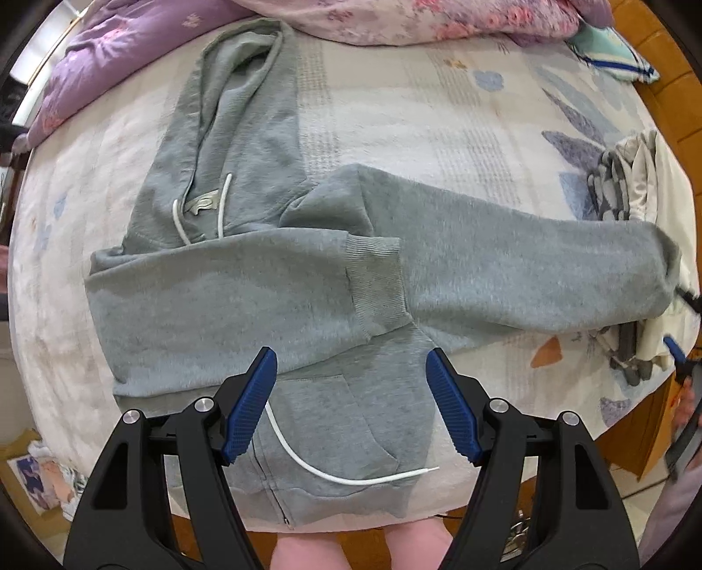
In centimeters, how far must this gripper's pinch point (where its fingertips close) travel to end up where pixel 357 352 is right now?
15.7

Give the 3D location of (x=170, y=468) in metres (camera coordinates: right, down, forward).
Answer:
(-0.271, 0.277, 0.265)

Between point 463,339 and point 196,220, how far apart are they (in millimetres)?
340

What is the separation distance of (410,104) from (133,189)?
16.49 inches

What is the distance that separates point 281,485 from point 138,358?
256mm

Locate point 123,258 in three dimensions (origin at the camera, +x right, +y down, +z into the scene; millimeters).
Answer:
(-310, -34, 271)

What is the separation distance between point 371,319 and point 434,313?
6.9 cm

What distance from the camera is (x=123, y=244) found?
28.0 cm

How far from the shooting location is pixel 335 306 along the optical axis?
0.885ft

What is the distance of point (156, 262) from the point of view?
26.8 centimetres

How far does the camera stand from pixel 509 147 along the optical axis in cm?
30.0

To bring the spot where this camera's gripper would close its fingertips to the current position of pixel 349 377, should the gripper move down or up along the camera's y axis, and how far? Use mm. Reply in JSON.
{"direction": "down", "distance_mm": 66}

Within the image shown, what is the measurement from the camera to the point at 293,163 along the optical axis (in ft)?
0.95

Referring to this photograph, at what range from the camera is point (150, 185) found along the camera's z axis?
270 mm

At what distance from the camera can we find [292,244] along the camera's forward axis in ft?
0.85

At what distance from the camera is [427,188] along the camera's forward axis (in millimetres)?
289

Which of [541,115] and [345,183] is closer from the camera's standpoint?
[345,183]

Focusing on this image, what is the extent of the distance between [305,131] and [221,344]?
27.6cm

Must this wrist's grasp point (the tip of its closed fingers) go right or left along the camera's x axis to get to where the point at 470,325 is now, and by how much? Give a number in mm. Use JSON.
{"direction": "right", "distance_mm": 132}

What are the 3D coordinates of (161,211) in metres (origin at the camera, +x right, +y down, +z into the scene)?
(-0.238, -0.091, 0.268)

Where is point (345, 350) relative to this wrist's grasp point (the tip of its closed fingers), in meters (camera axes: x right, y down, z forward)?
(-0.006, 0.034, 0.144)

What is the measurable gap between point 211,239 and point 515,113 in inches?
18.39

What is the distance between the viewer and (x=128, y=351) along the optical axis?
0.28 meters
